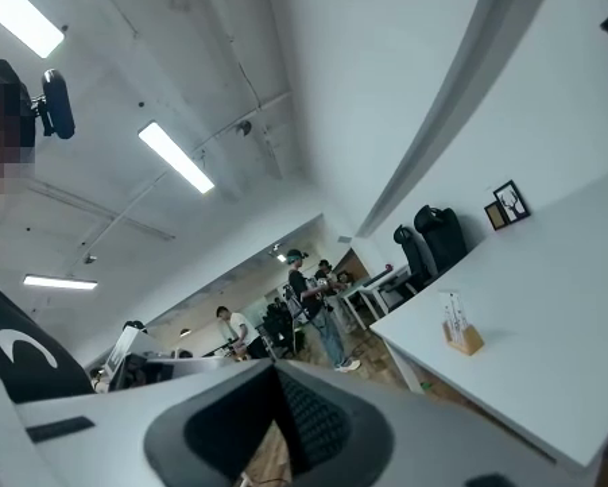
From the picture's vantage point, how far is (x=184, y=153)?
1651 millimetres

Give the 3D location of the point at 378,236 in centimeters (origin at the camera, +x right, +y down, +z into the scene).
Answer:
(99.5, -9.9, 269.7)

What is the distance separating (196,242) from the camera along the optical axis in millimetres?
3411

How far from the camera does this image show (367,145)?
153.1 centimetres

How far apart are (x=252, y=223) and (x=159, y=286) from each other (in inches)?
85.96

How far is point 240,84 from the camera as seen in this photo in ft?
5.875

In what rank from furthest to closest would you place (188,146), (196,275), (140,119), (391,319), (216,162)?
(196,275), (216,162), (188,146), (140,119), (391,319)

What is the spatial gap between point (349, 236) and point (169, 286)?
10.990 ft

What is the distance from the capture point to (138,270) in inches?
130.53

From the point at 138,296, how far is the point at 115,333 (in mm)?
1171

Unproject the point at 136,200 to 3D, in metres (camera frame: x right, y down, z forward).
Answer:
(-1.916, -0.548, 1.923)

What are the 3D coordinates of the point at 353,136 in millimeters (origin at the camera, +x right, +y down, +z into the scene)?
(425, -895, 1627)

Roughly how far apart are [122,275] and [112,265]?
0.356 metres

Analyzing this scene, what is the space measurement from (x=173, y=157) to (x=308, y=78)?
4.594ft

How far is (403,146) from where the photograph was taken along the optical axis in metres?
1.179

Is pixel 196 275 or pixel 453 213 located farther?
pixel 196 275

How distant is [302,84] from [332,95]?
472 mm

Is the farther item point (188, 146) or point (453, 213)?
point (188, 146)

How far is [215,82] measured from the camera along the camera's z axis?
5.348ft

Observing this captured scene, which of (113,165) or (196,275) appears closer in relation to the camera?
(113,165)

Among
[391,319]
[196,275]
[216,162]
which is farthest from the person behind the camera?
[196,275]

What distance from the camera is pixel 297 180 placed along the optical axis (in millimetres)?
3548

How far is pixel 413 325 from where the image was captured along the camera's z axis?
65.8 cm
